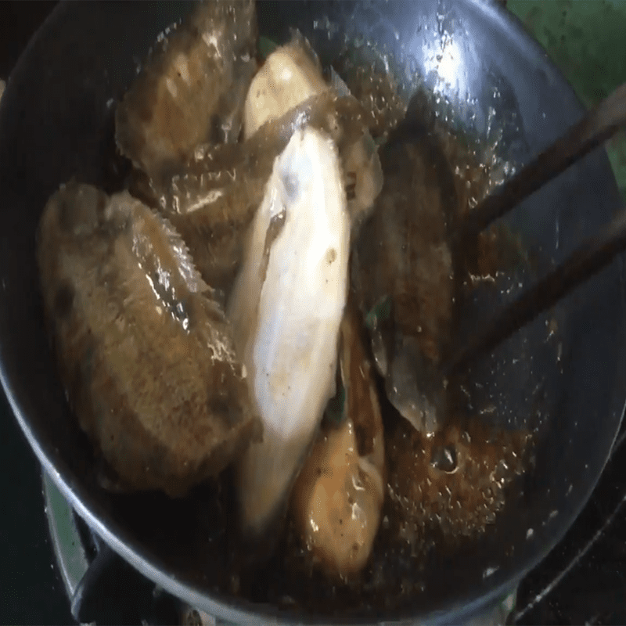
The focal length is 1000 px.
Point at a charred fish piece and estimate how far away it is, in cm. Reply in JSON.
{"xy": [140, 342], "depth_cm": 42.5}
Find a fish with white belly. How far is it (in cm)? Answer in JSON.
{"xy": [291, 318], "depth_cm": 45.3}
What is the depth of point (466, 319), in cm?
52.9
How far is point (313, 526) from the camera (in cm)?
45.2
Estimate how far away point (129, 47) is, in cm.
50.7
